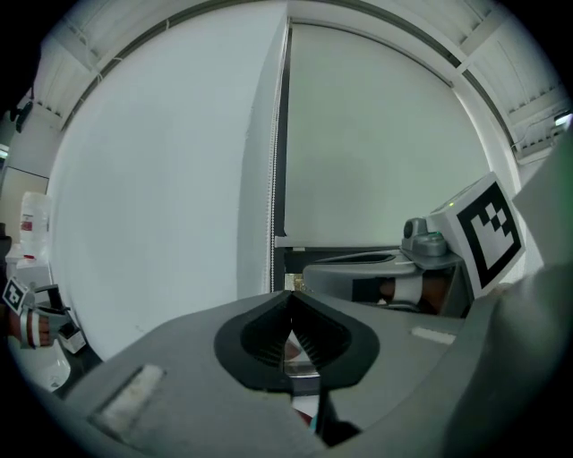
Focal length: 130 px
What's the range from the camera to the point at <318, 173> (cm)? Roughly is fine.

around 29 centimetres

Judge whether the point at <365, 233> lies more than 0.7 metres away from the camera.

no

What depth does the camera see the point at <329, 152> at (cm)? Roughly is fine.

around 29 centimetres

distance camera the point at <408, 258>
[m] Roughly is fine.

around 0.10 metres

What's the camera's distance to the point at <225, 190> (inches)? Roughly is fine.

around 4 inches

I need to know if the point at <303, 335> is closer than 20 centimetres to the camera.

yes

